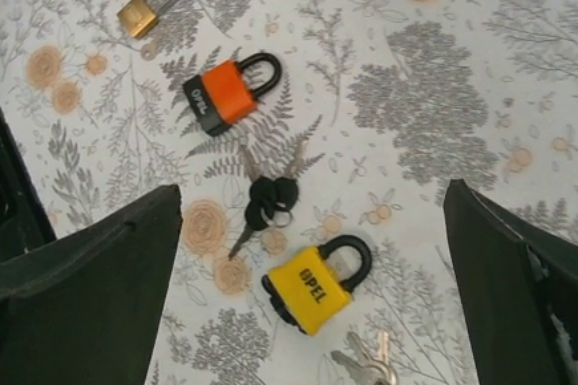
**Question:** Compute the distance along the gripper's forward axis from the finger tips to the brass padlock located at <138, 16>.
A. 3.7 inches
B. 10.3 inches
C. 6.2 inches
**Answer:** B

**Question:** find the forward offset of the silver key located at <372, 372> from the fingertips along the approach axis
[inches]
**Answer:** 0.5 inches

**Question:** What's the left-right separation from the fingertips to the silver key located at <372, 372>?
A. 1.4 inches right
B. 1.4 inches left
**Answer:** A

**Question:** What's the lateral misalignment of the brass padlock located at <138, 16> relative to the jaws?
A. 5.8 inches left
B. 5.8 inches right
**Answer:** A

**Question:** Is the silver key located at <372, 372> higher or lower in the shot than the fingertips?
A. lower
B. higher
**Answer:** A

